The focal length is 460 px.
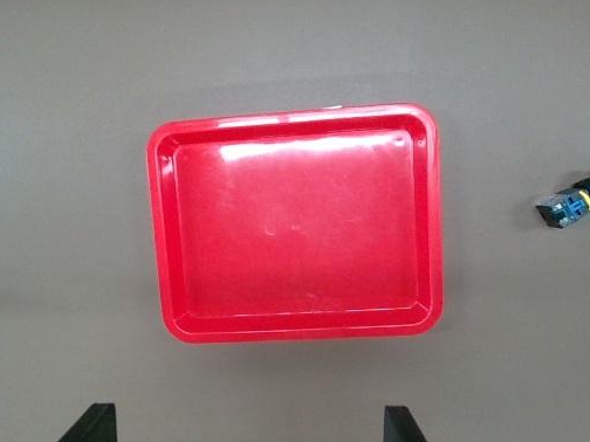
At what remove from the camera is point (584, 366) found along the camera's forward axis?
0.548m

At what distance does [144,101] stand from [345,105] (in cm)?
24.0

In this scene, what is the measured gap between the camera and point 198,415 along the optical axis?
57.8 cm

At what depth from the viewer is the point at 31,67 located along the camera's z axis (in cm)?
54.8

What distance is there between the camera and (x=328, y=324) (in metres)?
0.539

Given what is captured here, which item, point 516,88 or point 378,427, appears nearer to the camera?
point 516,88

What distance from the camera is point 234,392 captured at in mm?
573

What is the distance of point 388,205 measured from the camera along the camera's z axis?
1.776 feet

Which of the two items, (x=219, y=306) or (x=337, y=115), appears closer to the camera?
(x=337, y=115)

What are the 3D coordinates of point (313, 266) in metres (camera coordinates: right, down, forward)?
(0.022, 0.055, 0.552)

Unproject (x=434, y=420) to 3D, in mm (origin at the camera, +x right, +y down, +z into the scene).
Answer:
(176, 251, 562)

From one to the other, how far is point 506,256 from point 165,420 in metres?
0.477

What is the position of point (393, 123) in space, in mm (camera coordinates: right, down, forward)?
(112, -110, 525)

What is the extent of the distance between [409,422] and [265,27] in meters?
0.493

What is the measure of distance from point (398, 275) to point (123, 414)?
404 millimetres

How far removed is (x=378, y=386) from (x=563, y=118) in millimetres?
381

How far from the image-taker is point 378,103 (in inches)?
20.96

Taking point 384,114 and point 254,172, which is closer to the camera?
point 384,114

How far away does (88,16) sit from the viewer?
21.25 inches

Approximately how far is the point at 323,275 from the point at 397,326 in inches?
4.14

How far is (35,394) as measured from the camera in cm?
58.7
